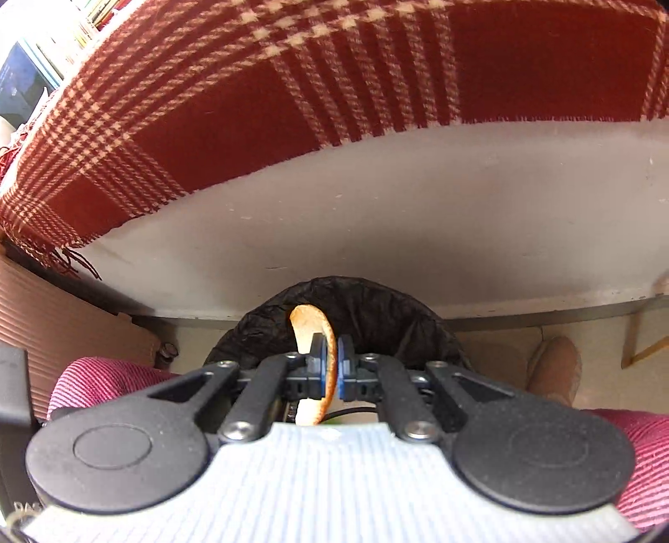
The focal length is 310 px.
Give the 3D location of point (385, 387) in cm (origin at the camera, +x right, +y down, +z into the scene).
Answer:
(1.4, 3.2, 7.6)

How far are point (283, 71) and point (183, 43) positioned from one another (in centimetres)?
5.6

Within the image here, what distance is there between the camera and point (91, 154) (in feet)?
0.60

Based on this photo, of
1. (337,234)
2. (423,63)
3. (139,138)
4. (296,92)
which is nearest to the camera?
(423,63)

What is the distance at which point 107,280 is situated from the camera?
0.62 metres

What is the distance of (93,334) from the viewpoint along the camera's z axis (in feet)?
2.04

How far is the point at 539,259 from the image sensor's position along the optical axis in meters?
0.34

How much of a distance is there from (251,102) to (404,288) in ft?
1.19

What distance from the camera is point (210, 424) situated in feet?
0.21

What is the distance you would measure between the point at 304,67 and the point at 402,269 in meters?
0.31

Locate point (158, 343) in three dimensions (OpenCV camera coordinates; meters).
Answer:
(-0.523, 0.239, 0.824)

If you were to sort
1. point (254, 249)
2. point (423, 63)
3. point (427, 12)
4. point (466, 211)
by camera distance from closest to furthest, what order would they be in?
point (427, 12)
point (423, 63)
point (466, 211)
point (254, 249)

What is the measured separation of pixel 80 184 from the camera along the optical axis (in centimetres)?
21.4

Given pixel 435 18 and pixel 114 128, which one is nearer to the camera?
pixel 435 18

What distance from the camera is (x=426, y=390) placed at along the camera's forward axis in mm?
84

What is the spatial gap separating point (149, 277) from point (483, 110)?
62.4 centimetres

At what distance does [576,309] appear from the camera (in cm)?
43.9

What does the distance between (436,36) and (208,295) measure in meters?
0.60

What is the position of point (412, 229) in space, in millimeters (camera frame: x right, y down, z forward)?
(87, -38, 323)

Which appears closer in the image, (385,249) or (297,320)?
(297,320)

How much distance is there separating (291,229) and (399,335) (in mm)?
165

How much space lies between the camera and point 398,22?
101 millimetres

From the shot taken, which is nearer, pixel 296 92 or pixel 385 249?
pixel 296 92
